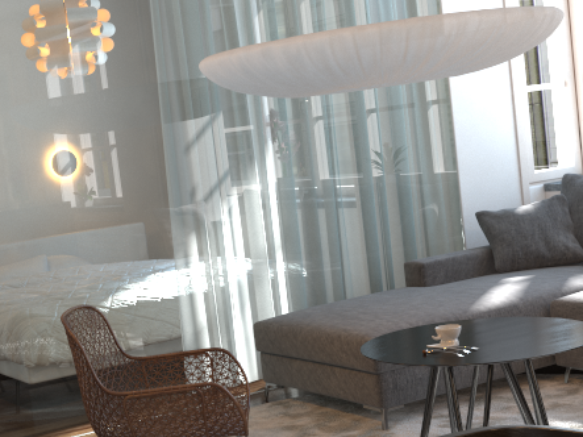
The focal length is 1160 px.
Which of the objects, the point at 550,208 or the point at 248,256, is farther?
the point at 550,208

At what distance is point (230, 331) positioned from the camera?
5.90m

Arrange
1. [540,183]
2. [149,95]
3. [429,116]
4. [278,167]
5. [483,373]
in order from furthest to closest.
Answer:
[540,183] > [429,116] > [278,167] > [149,95] > [483,373]

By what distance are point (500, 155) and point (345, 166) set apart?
1082 mm

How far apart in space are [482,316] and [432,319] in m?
0.25

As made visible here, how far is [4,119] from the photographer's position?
17.2 ft

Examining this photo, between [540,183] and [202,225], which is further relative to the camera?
[540,183]

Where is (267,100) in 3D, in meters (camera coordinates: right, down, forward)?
(-0.13, -0.60, 6.02)

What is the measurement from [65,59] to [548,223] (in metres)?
2.66

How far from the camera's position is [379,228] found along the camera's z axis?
6413 millimetres

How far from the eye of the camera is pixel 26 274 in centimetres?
529

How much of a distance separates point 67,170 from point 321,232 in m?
1.47

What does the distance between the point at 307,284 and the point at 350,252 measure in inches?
12.7

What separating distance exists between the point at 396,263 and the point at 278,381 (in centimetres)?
118

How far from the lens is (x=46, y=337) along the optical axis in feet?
17.5

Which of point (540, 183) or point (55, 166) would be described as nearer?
point (55, 166)

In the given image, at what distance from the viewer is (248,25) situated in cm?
596

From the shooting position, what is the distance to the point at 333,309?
5.62 meters

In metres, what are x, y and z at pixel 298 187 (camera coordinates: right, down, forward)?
(0.03, -0.16, 6.12)

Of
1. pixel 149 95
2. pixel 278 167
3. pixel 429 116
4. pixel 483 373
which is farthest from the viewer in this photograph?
pixel 429 116

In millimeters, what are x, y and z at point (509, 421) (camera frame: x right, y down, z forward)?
(891, 840, 4916)

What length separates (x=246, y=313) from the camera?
595cm

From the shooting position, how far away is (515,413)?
504cm
